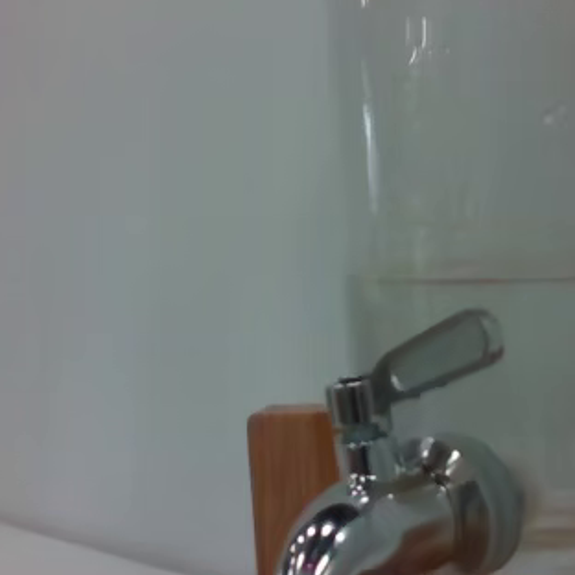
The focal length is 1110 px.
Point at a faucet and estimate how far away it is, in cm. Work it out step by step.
Location: (432, 505)
Opposite edges: (333, 383), (429, 574)
Size in pixels = sqrt((429 - 333)^2 + (574 - 383)^2) = 214 px
Physical size ≈ 4.6 cm
Depth = focal length * physical size / size in pixels = 1110 * 4.6 / 214 = 23.9 cm
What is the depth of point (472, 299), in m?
0.25
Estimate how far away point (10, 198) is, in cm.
72.5
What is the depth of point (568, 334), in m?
0.24
